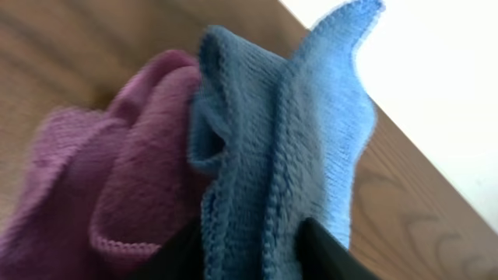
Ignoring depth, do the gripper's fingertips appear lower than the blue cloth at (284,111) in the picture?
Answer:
yes
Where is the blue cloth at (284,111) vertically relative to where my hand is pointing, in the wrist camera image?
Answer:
4.4 centimeters up
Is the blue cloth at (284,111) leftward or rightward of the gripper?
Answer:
right
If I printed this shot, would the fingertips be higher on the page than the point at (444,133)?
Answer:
no
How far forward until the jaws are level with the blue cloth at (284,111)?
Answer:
around 0.9 centimeters
